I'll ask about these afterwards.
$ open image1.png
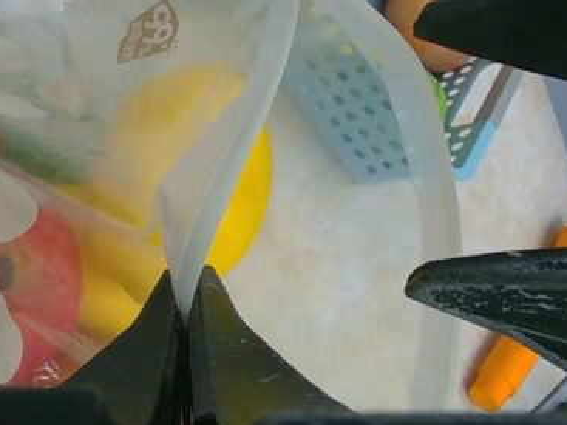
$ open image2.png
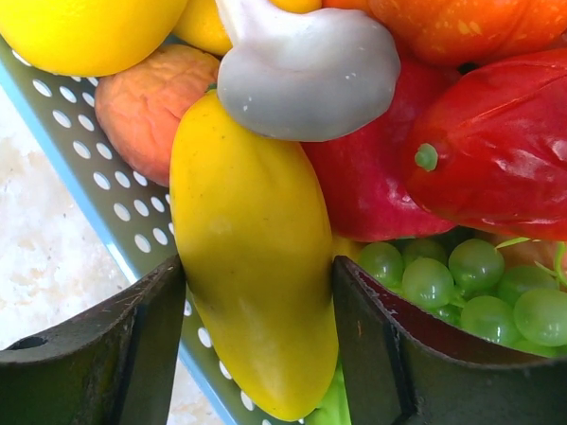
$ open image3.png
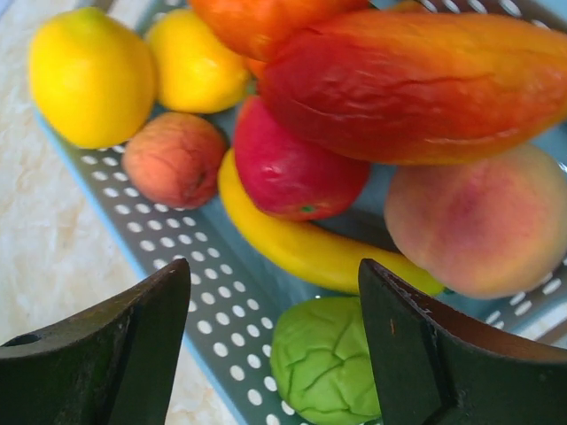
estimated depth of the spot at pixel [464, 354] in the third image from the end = 559 millimeters
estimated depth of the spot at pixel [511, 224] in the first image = 633 millimeters
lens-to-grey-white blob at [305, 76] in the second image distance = 126 millimeters
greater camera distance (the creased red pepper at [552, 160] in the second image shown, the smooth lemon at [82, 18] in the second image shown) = the smooth lemon
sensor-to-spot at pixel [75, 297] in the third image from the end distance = 212 millimeters
